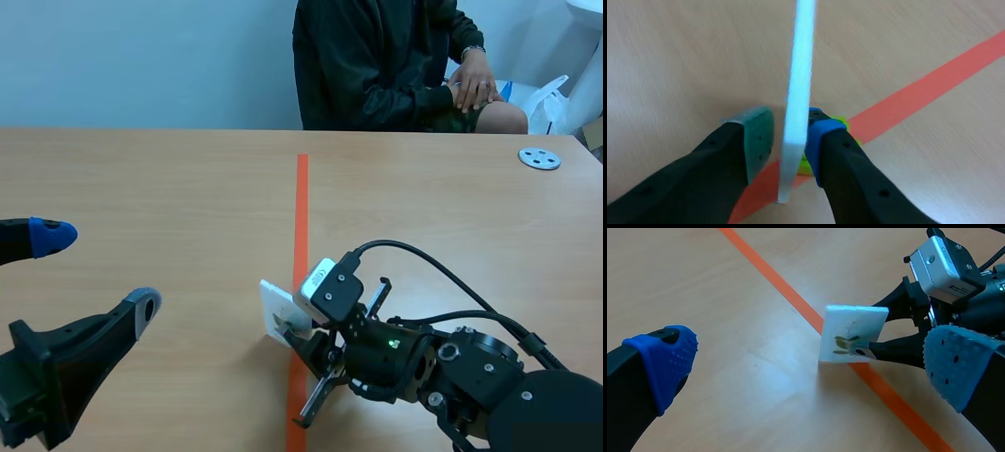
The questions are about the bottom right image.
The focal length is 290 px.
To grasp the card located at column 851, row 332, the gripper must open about 6.0 cm.
